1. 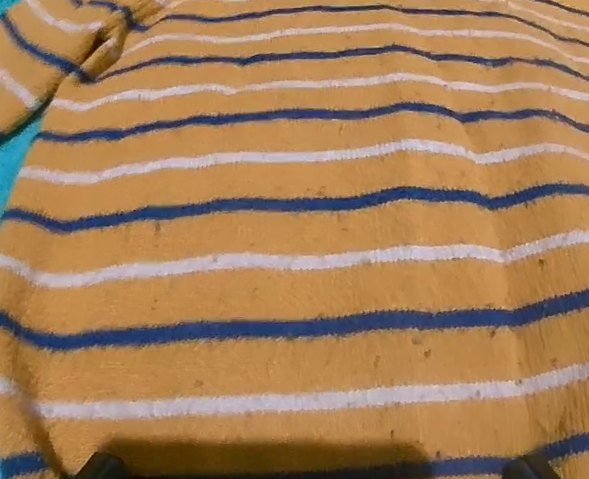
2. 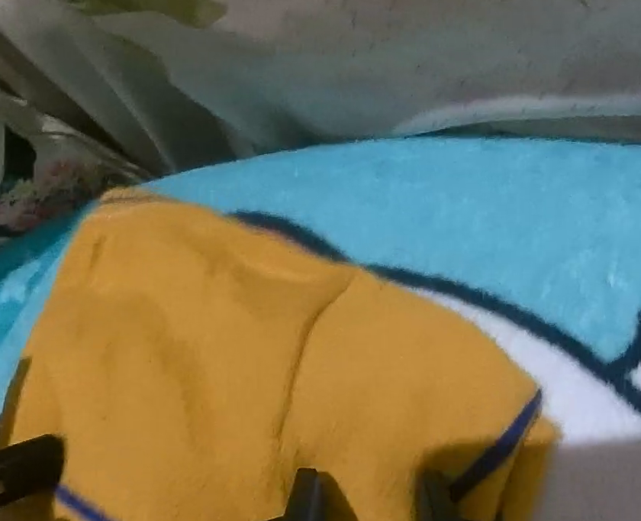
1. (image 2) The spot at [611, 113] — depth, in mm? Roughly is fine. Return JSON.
{"value_mm": 145}
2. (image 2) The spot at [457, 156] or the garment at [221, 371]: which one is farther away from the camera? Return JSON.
{"value": "spot at [457, 156]"}
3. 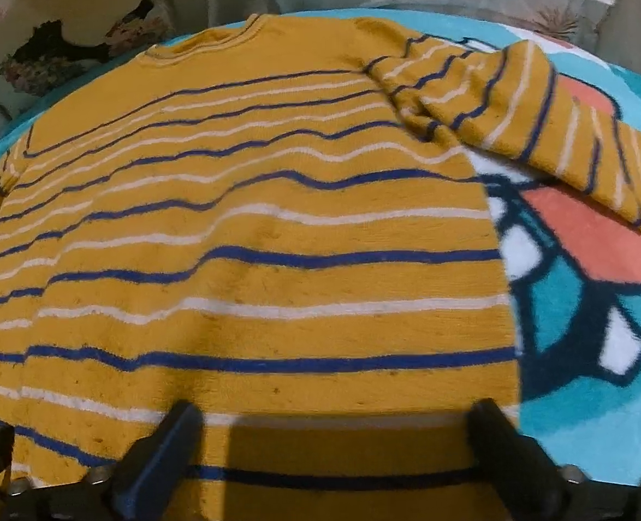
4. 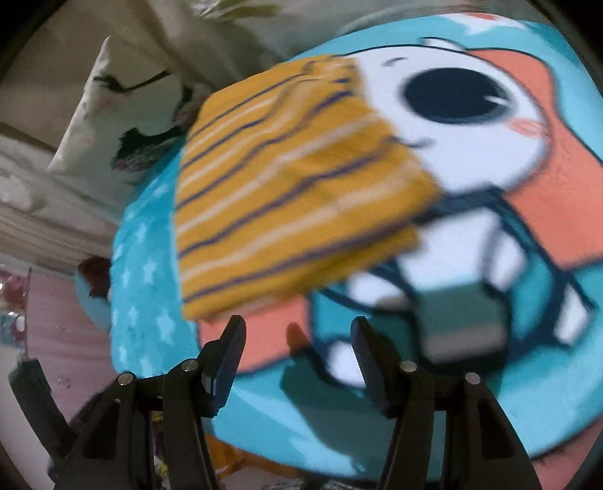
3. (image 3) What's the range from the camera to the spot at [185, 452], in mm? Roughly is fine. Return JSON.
{"value_mm": 82}
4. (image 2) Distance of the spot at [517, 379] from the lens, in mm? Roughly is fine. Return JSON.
{"value_mm": 114}
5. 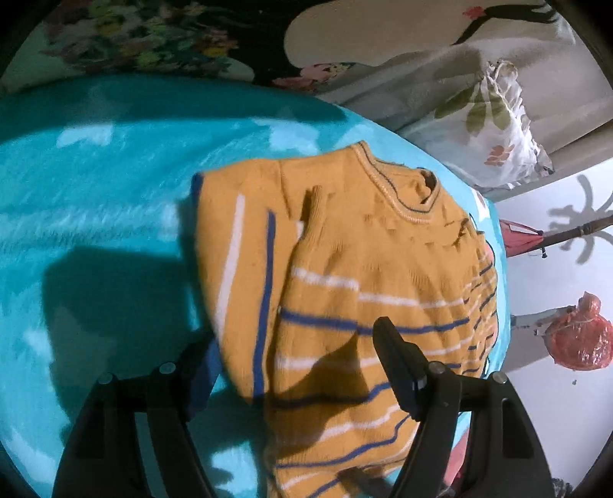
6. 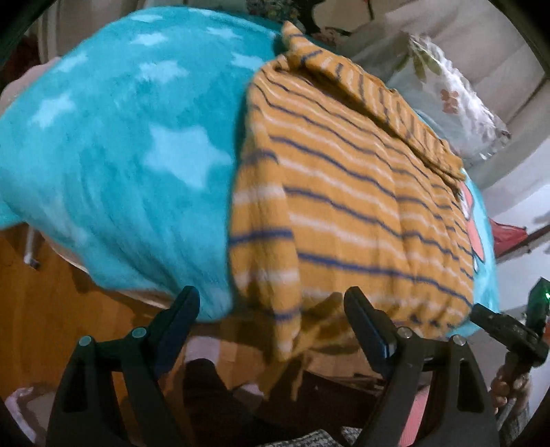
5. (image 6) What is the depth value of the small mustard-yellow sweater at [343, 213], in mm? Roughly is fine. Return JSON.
{"value_mm": 140}
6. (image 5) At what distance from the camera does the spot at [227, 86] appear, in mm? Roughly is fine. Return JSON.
{"value_mm": 128}
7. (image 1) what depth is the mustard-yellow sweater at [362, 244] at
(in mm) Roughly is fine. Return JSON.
{"value_mm": 124}
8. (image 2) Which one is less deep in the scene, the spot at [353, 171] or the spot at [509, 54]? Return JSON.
{"value": "spot at [509, 54]"}
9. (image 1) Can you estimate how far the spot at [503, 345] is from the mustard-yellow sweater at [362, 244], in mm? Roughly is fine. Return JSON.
{"value_mm": 47}
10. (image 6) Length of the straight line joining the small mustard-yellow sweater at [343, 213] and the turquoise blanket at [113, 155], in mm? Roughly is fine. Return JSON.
{"value_mm": 159}
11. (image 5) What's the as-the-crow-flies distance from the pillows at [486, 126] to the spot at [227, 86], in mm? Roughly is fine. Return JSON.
{"value_mm": 324}
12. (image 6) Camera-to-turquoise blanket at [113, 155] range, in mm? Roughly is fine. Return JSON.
{"value_mm": 100}
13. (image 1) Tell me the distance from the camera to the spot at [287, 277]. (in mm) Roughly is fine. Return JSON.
{"value_mm": 120}
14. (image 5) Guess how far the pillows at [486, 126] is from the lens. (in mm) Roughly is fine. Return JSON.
{"value_mm": 213}
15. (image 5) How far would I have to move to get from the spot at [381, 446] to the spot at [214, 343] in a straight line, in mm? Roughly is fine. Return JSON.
{"value_mm": 124}
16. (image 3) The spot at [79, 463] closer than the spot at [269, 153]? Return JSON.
{"value": true}
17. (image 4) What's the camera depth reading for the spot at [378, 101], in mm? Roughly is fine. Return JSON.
{"value_mm": 157}
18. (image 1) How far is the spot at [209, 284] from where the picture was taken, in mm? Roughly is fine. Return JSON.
{"value_mm": 119}
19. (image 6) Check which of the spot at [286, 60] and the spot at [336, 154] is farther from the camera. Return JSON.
{"value": "spot at [286, 60]"}
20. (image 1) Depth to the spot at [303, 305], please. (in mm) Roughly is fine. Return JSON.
{"value_mm": 115}
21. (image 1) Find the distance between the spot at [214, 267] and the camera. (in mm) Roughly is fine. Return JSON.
{"value_mm": 122}
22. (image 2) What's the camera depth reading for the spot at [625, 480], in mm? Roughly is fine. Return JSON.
{"value_mm": 96}
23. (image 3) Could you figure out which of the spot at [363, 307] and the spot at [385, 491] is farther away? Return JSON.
{"value": "spot at [363, 307]"}
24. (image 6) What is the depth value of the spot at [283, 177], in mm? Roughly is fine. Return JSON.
{"value_mm": 132}
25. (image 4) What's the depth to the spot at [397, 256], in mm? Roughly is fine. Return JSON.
{"value_mm": 124}
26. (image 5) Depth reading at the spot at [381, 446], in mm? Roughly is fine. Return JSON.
{"value_mm": 108}
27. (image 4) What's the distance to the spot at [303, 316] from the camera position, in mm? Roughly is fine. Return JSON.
{"value_mm": 146}
